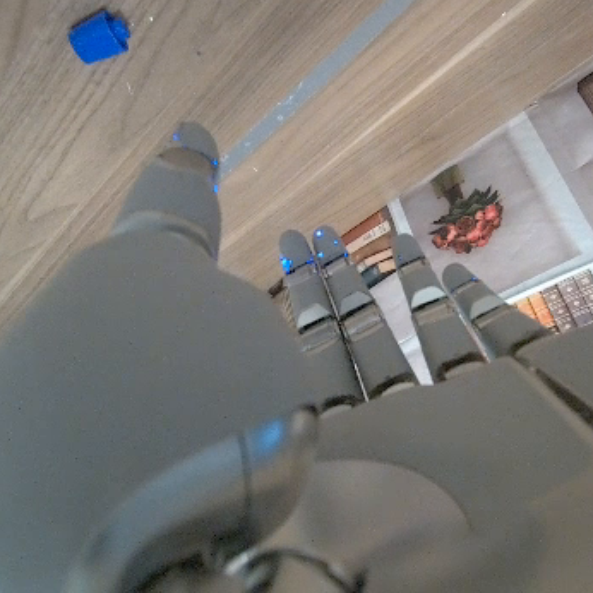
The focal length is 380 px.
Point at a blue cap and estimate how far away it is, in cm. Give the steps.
Pixel: (101, 33)
Edge pixels: (74, 50), (126, 24)
Span in pixels = √((126 − 74)² + (50 − 24)²) = 58 px
Physical span ≈ 3.0 cm
Depth = focal length × physical span ÷ span in pixels = 380 × 3.0 ÷ 58 = 19.7 cm
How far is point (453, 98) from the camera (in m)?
0.397
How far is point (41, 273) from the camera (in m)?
0.377
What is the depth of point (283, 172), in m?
0.394
